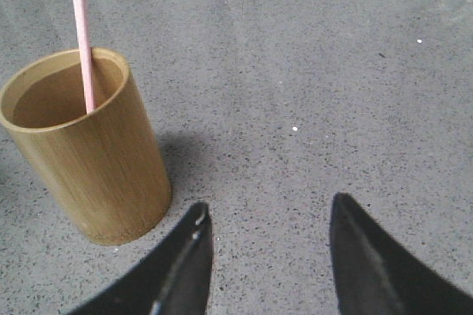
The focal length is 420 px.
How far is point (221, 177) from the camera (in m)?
0.37
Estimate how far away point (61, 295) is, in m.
0.30
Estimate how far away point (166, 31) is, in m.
0.54
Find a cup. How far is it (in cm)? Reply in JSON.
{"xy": [97, 160], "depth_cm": 26.0}
